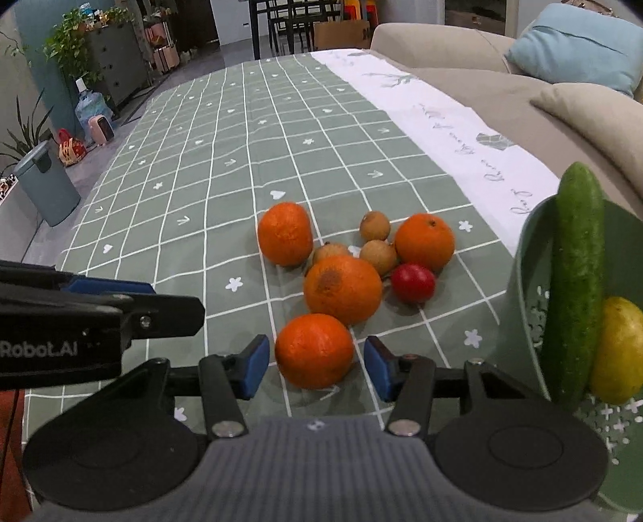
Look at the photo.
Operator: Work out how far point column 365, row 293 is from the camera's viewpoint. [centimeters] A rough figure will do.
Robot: 16
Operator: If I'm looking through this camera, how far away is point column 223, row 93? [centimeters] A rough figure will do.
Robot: 53
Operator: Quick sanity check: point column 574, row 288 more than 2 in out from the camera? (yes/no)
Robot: yes
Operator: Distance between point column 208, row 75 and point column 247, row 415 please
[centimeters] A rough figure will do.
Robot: 88
